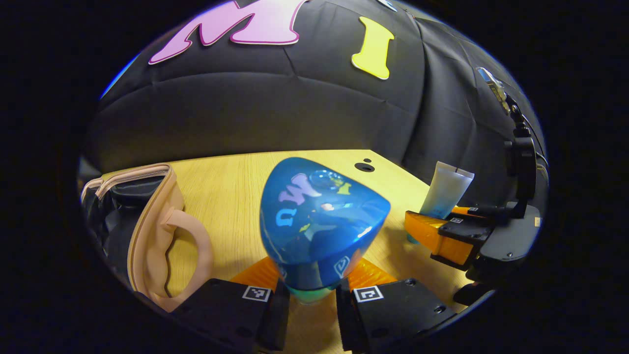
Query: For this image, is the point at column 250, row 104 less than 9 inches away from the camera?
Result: Nope
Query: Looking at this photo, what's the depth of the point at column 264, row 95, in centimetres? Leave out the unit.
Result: 28.9
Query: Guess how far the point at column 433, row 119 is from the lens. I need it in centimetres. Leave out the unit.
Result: 48.5
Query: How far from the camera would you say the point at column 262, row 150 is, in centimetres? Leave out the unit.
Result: 39.4
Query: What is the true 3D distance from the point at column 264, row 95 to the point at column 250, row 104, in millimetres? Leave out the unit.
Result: 39
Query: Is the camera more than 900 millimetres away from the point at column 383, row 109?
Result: Nope
